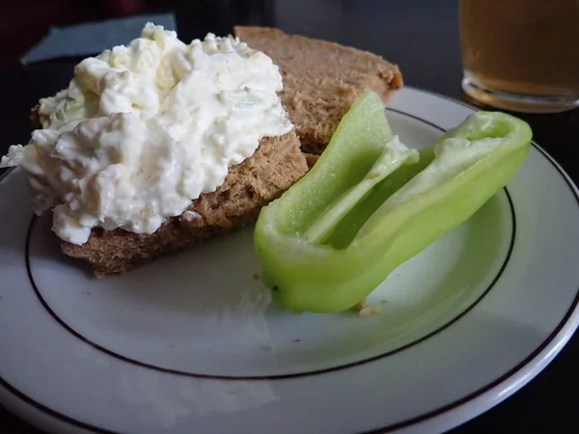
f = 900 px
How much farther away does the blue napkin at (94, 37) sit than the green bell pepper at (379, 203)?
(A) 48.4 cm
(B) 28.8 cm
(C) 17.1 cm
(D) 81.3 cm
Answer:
(C)
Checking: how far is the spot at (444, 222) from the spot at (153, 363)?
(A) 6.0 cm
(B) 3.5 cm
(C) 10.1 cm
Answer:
(C)
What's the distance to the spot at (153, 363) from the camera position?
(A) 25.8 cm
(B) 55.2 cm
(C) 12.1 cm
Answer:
(A)
